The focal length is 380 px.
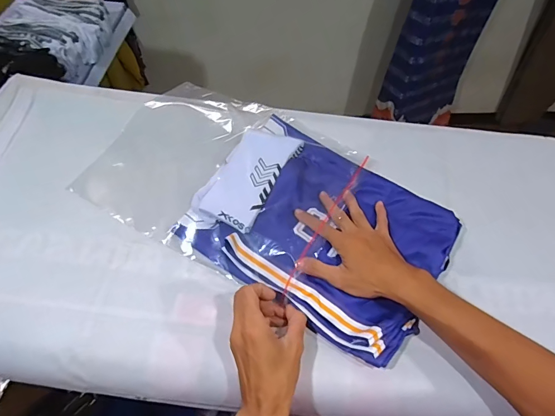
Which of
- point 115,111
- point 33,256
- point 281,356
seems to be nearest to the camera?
point 281,356

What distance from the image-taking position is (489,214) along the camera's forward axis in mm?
572

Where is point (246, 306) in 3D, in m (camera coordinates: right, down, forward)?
(-0.034, 0.110, 0.426)

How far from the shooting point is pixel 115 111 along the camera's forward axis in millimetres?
659

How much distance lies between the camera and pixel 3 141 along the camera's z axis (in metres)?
0.616

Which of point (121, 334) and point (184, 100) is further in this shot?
point (184, 100)

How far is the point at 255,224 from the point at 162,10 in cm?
131.1

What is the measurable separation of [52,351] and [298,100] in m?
1.494

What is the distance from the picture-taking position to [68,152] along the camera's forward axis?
621mm

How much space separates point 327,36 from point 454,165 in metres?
1.182

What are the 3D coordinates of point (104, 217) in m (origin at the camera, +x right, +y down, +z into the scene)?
(-0.255, 0.014, 0.572)

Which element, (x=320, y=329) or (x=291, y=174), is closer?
(x=320, y=329)

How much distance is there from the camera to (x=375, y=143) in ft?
2.008

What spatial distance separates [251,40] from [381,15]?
0.552m

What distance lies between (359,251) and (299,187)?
5.48 inches

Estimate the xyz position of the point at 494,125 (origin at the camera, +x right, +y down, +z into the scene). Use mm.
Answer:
(1070, -405, 1814)

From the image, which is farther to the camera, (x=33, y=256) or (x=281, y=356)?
(x=33, y=256)

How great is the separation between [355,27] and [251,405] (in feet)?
5.028

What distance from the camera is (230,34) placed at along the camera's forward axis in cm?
159.5

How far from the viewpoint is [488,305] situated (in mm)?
506

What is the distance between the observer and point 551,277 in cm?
51.8

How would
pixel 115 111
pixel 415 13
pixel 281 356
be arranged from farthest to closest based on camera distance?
pixel 415 13, pixel 115 111, pixel 281 356

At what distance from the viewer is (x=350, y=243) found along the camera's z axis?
49.8 cm
